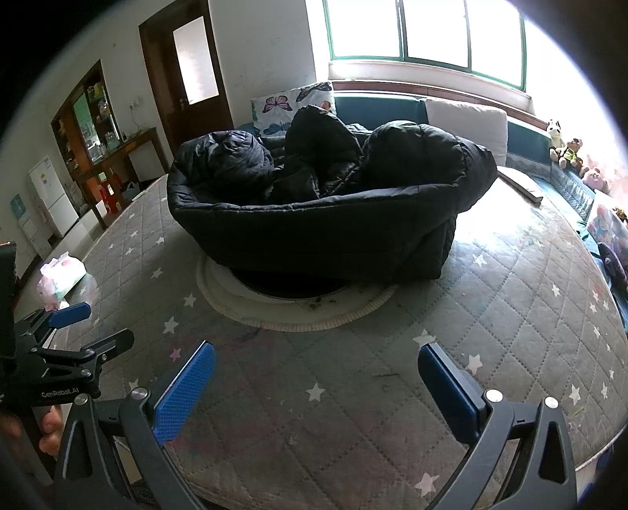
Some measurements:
The real-world distance between the sofa at x=376, y=107 and the spot at pixel x=350, y=113 is approximately 187 mm.
A string stretched from the spot at pixel x=219, y=175 to the spot at pixel x=172, y=115 would measure 1996 mm.
The vector from the spot at pixel x=320, y=95 to the spot at pixel x=155, y=284 has a length of 1349 mm.
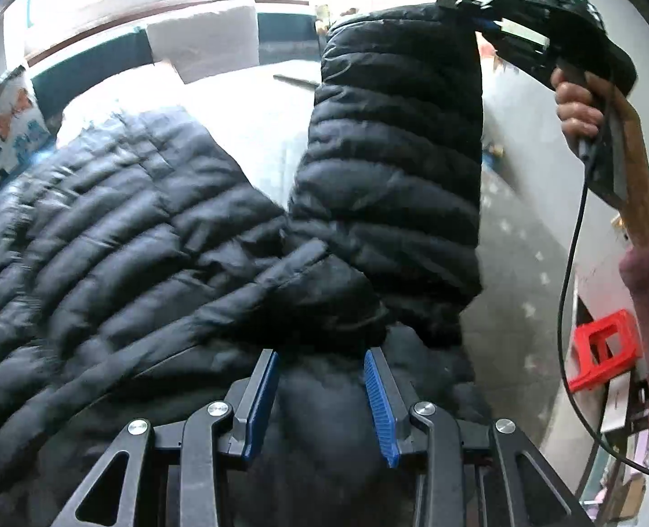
The real-world distance between the spot at pixel x=239, y=96 and the spot at pixel x=485, y=215 is approximately 462 mm.
A string stretched from the spot at pixel x=242, y=239 to the spot at pixel x=185, y=187 would measure 80 mm.
The vector from the spot at pixel x=491, y=149 to the spot at pixel x=99, y=351 has a length of 1862 mm.
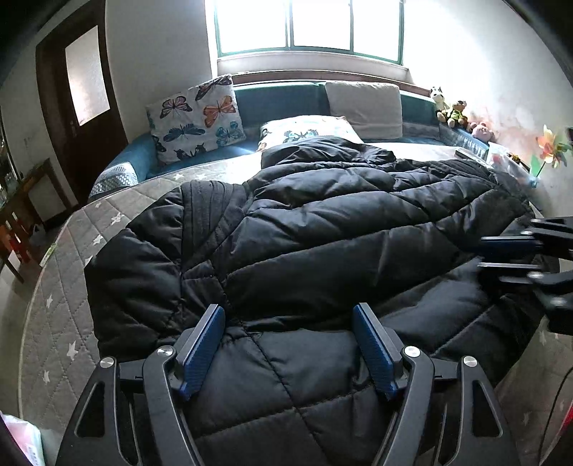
The real-world distance between the spot at pixel x=407, y=336 and the butterfly cushion at x=197, y=122 is approximately 1708 mm.
A string stretched from the spot at pixel x=243, y=115 to the spot at pixel x=356, y=262 would measure 1711 mm.
The vector from the spot at pixel x=192, y=371 to the spot at pixel x=298, y=319 has a length of 71 mm.
